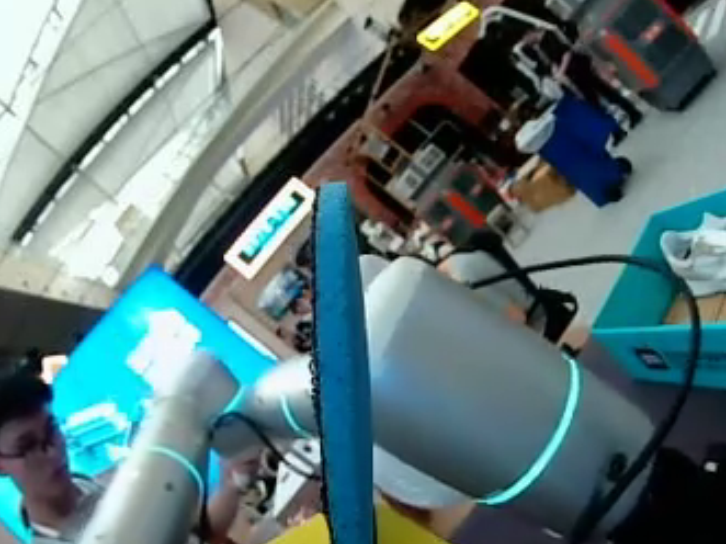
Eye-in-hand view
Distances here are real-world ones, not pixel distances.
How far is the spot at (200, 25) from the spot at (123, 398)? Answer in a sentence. Measured point to point, the spot at (200, 25) and the spot at (123, 398) are 547 cm apart.
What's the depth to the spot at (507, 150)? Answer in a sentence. Judging by eye, the spot at (507, 150) is 645 cm from the camera.
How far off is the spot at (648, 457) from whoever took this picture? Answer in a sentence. The spot at (648, 457) lies at roughly 21 cm from the camera.
